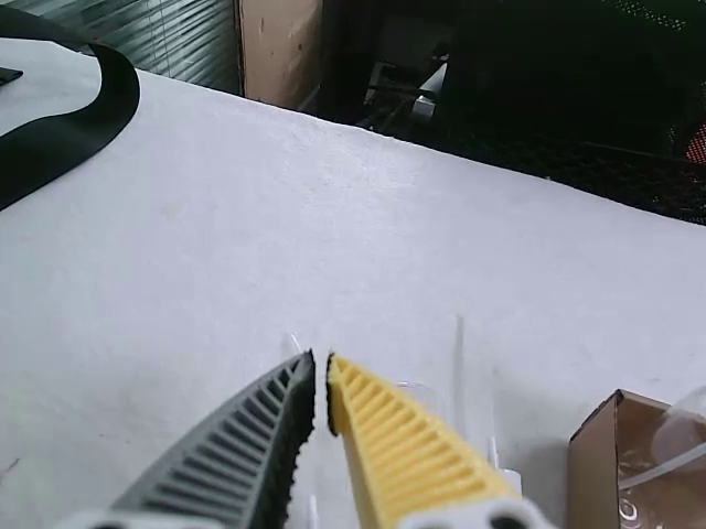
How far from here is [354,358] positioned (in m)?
0.285

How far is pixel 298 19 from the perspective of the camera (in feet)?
3.842

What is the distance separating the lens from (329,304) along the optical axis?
1.016 feet

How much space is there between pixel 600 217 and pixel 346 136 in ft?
0.739

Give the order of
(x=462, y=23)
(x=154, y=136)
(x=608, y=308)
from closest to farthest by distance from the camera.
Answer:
(x=608, y=308) < (x=154, y=136) < (x=462, y=23)

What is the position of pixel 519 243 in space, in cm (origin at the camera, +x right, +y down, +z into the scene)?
(12.4, -1.7, 37.5)

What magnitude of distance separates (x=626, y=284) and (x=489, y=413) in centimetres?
16.2

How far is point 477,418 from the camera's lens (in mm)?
268

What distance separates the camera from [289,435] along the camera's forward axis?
107 millimetres

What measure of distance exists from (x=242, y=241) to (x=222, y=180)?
7.1cm

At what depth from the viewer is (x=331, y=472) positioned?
238 mm

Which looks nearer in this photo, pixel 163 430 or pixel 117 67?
pixel 163 430

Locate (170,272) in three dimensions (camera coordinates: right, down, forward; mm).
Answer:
(-114, 4, 311)

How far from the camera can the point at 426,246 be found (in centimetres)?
35.9

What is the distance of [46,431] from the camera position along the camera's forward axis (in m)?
0.233

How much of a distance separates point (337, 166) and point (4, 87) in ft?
0.977

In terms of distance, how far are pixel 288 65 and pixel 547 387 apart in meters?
1.091

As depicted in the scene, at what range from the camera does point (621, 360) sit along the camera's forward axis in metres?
0.309

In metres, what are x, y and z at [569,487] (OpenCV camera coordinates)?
(0.106, 0.109, 0.245)

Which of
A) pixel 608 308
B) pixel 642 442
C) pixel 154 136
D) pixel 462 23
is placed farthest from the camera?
pixel 462 23

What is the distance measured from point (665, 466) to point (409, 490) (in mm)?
160

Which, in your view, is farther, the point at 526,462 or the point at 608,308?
the point at 608,308

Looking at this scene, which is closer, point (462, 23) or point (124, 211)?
point (124, 211)
